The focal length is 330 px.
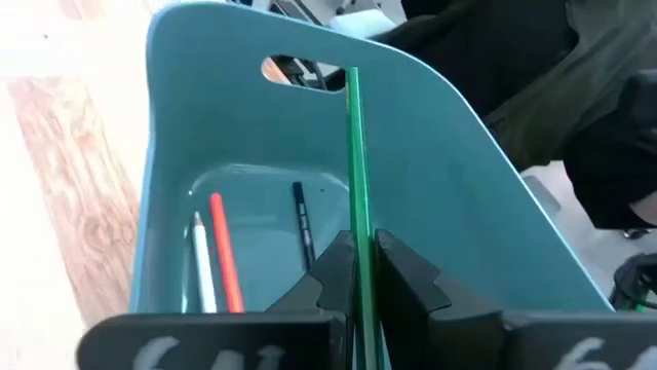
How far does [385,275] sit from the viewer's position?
8.2 cm

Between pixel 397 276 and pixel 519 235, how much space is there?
0.144 m

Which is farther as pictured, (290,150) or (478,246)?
(290,150)

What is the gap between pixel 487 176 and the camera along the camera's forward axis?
0.678ft

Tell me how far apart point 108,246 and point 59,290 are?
0.032 m

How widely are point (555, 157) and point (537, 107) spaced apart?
128 millimetres

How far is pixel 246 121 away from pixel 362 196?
0.155 meters

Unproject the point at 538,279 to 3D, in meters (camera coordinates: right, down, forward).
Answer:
(0.108, 0.047, 0.172)

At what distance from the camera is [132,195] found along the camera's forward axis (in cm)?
22.1

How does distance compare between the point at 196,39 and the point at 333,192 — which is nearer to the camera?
the point at 196,39

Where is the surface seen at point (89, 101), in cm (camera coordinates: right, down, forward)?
(-18.6, -6.7, 25.3)

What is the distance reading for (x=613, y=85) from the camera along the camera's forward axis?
1.878ft

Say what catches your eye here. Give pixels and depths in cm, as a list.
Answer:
- teal bin (181, 113): 19.5 cm
- red pencil (225, 253): 21.1 cm
- green pencil (357, 163): 11.1 cm

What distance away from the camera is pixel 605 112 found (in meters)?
0.589

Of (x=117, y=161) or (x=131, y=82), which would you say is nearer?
(x=117, y=161)

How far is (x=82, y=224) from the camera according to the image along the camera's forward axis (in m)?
0.197

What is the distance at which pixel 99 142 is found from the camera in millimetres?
235

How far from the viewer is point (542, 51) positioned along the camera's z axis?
587mm
